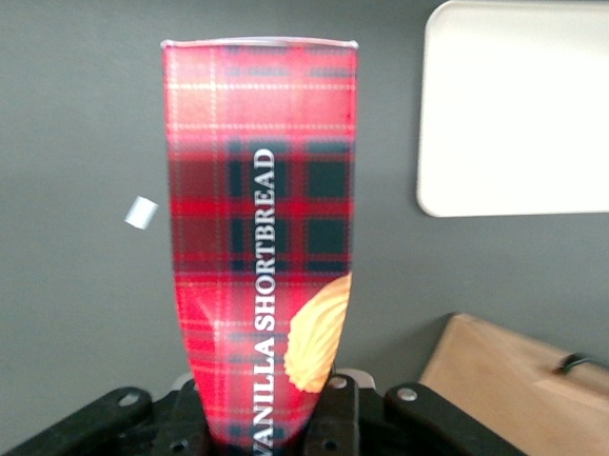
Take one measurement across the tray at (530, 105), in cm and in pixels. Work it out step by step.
True size: about 27.1 cm
Edges: (528, 1), (528, 214)
Apparent size = 214 - 1 = 213 px
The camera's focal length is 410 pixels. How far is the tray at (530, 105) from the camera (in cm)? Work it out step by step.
Distance = focal length * true size / apparent size = 410 * 27.1 / 213 = 52.2 cm
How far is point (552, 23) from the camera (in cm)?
50.7
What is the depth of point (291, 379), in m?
0.09
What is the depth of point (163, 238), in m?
0.52
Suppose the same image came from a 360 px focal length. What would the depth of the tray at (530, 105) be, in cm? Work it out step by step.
Distance = focal length * true size / apparent size = 360 * 27.1 / 213 = 45.8 cm
